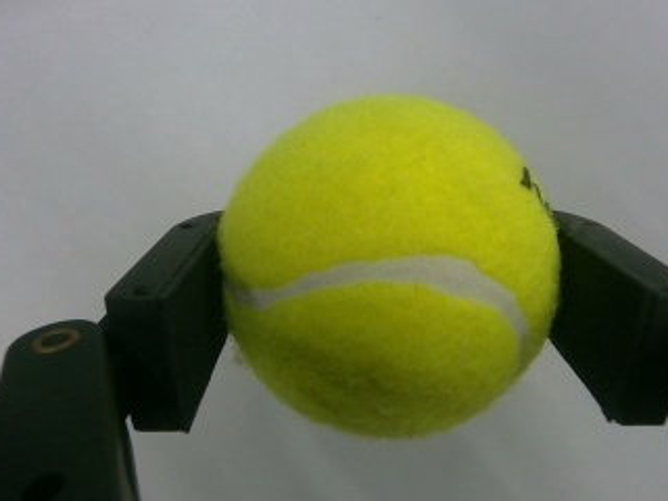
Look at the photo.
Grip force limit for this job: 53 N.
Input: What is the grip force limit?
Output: 53 N
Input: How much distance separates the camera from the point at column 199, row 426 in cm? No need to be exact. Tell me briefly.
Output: Maybe 17cm.
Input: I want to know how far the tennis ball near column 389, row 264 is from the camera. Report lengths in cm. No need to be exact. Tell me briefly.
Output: Estimated at 7cm.
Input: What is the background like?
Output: It is a plain, pale grey surface.
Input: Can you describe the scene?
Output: A bright yellow-green tennis ball with a curved white seam sits between two dark gripper fingers. Part of a dark printed marking shows near the ball's right edge. The background is plain and pale grey.
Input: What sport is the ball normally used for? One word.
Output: Tennis
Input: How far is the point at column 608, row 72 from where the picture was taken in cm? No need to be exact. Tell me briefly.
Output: Close to 17cm.
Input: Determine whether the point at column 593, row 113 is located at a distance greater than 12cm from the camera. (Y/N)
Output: Y
